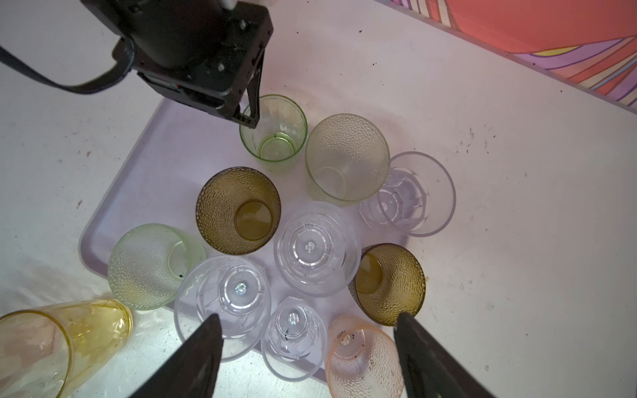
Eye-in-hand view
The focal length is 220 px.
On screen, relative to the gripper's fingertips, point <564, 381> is lower.
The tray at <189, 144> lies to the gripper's left.
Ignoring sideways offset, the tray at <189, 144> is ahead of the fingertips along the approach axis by 25 cm.
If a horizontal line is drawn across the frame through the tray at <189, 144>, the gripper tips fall below it.
